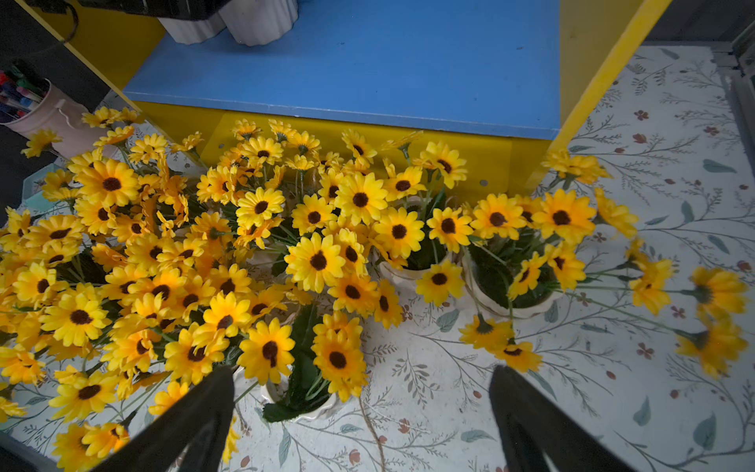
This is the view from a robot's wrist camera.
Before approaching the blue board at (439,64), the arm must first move 7.1 centimeters right and 10.9 centimeters up.
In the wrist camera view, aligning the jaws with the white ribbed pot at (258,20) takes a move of 12.8 centimeters left and 15.5 centimeters up.
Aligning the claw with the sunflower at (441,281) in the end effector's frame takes 5.7 centimeters right and 3.6 centimeters down.
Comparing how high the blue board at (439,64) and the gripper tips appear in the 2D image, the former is higher.
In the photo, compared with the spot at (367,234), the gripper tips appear lower.
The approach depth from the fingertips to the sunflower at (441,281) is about 10.6 centimeters.
